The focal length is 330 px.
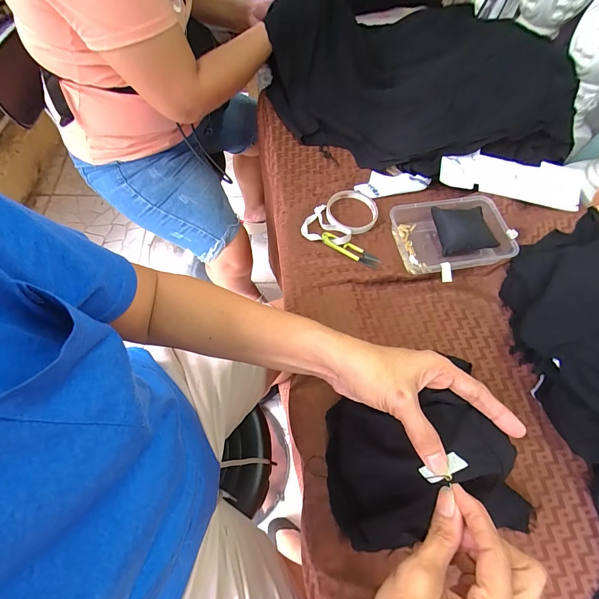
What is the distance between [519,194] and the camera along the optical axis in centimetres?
56.4

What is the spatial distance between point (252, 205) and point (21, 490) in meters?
1.146

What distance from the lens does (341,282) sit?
1.607ft

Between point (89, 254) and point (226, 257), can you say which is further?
point (226, 257)

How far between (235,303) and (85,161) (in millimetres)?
624

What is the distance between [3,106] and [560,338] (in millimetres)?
1026

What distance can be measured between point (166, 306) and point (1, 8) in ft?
5.447

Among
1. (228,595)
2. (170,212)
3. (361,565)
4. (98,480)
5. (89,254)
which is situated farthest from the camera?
(170,212)

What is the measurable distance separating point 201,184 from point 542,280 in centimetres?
67.2

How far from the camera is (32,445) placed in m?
0.202

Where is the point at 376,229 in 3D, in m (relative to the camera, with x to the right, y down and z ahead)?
(0.126, -0.114, 0.535)

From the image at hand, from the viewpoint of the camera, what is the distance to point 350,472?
14.08 inches

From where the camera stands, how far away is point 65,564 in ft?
0.702

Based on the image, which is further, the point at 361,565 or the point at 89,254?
the point at 361,565

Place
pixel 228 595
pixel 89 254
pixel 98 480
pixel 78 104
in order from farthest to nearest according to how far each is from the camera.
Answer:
pixel 78 104 > pixel 228 595 > pixel 89 254 > pixel 98 480

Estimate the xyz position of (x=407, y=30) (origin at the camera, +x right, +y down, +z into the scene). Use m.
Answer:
(0.258, -0.641, 0.777)

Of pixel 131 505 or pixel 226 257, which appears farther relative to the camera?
pixel 226 257

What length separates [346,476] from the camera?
367 millimetres

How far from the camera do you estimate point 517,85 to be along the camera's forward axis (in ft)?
1.766

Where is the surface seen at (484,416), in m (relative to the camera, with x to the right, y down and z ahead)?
(0.156, 0.099, 0.275)

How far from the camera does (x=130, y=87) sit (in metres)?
0.551

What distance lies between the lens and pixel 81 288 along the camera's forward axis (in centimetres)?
25.3

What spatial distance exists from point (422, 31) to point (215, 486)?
0.985 m
